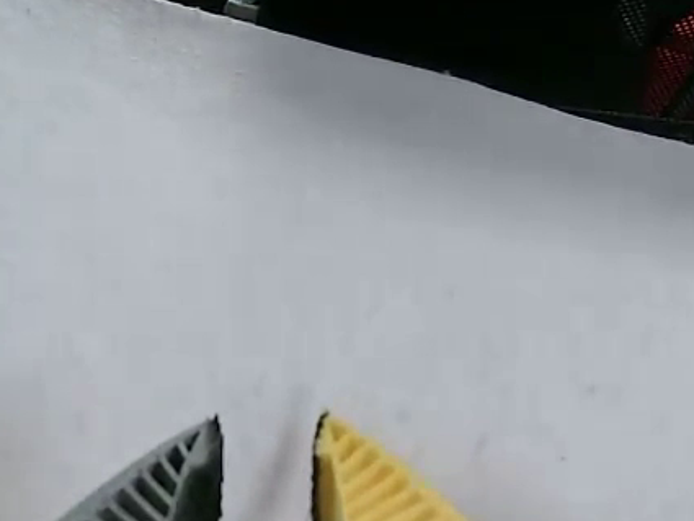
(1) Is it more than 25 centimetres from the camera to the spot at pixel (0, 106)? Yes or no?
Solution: yes
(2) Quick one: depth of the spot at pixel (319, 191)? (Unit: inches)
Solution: 14.1 inches
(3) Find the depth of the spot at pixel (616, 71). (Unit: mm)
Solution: 524 millimetres
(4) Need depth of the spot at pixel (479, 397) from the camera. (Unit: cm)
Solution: 29.9 centimetres
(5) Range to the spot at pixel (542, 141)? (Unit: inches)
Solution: 16.7 inches
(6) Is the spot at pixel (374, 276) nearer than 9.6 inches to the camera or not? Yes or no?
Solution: no
